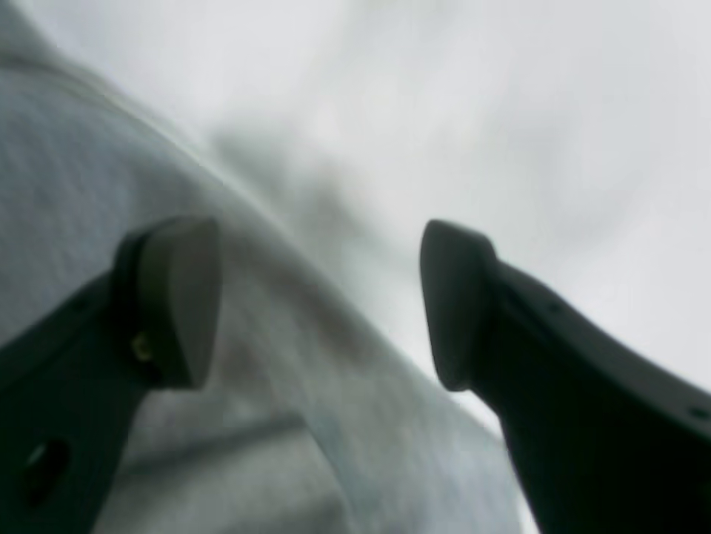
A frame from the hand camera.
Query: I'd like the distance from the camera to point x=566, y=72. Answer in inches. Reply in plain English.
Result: The z-distance from the camera to point x=566, y=72 is 6.9 in.
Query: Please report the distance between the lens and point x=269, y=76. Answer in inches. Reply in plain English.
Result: Looking through the camera, point x=269, y=76 is about 6.5 in away.
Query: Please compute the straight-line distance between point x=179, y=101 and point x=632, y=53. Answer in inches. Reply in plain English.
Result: distance from point x=179, y=101 to point x=632, y=53 is roughly 7.4 in
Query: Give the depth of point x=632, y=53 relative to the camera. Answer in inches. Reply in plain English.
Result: In this image, the depth of point x=632, y=53 is roughly 6.9 in.
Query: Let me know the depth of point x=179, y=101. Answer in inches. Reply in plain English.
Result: Point x=179, y=101 is at a depth of 6.4 in.
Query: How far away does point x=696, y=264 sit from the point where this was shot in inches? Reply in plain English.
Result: In this image, the depth of point x=696, y=264 is roughly 7.0 in.
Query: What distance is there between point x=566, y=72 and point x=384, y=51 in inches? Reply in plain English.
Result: Taking depth into account, point x=566, y=72 and point x=384, y=51 are 3.0 in apart.
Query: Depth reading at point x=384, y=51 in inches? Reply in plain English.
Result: Relative to the camera, point x=384, y=51 sits at a depth of 6.6 in.
